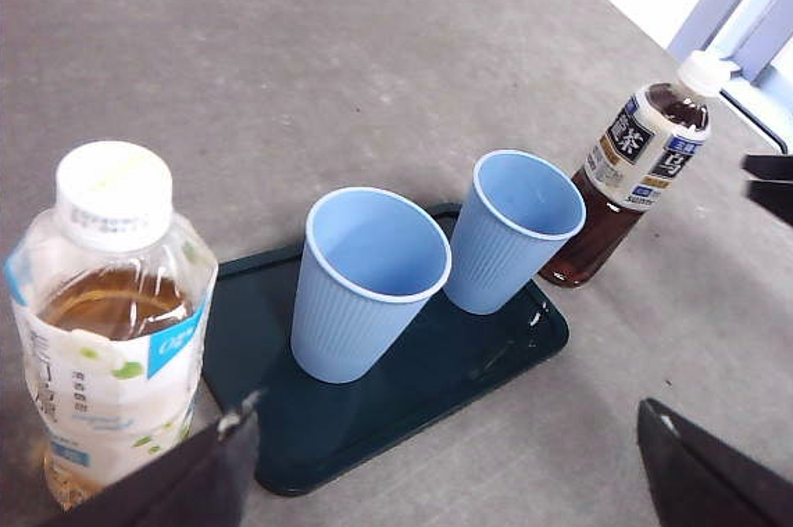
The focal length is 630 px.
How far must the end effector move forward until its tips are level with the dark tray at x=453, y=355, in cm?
Around 29.9 centimeters forward.
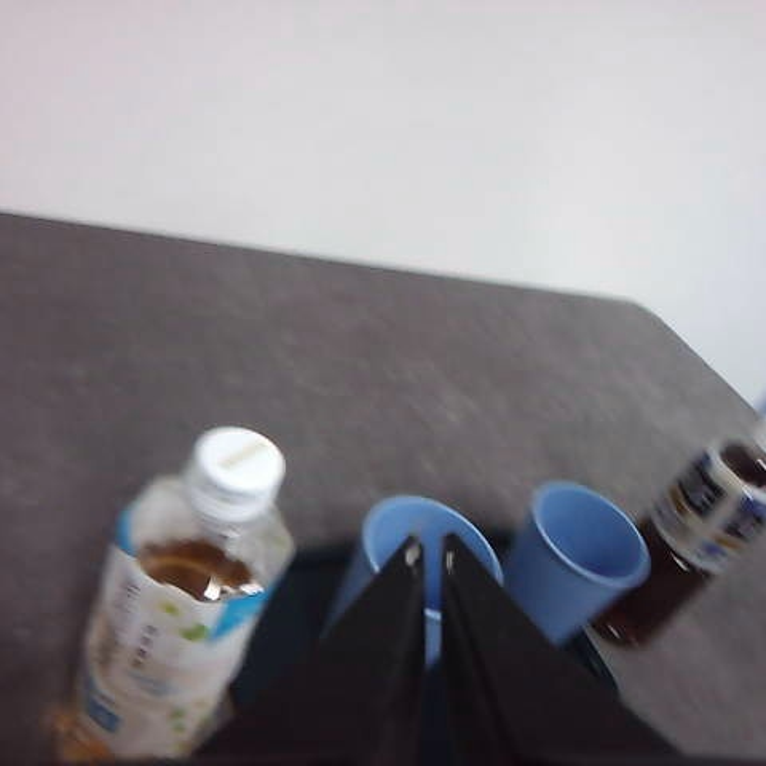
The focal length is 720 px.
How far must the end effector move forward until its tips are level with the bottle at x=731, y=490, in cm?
Around 32.5 centimeters forward.
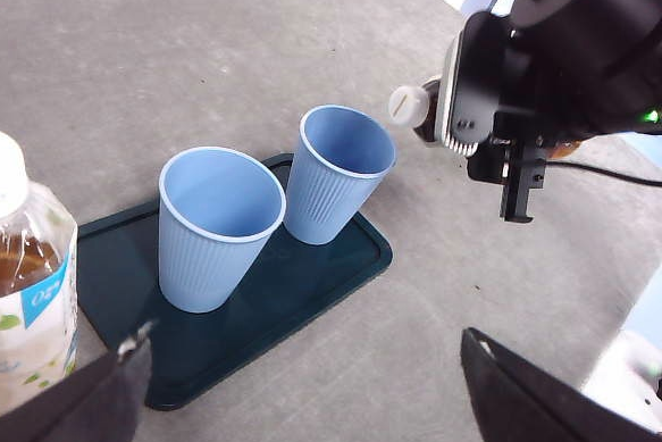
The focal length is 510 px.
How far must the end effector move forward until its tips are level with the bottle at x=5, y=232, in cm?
Around 7.0 centimeters forward.
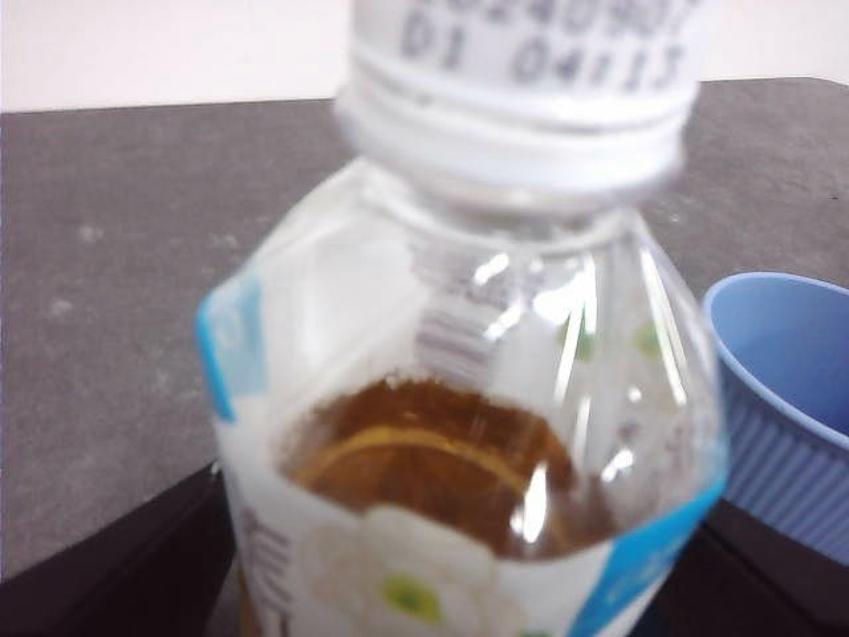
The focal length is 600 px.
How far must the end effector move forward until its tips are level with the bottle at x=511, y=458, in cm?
Around 5.3 centimeters forward.
